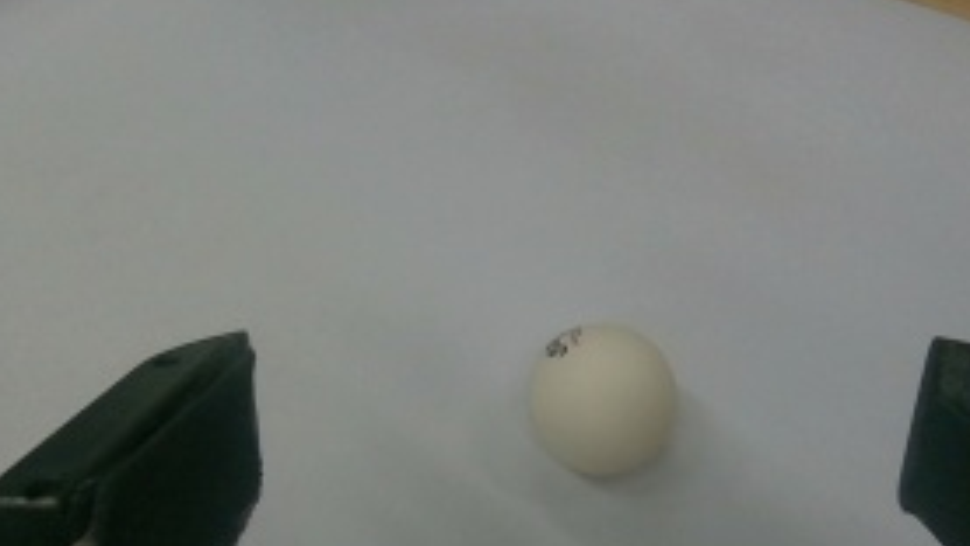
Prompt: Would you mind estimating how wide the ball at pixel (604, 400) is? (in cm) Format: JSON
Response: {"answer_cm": 3.8}

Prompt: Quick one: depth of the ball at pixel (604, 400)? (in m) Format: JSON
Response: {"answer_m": 0.188}

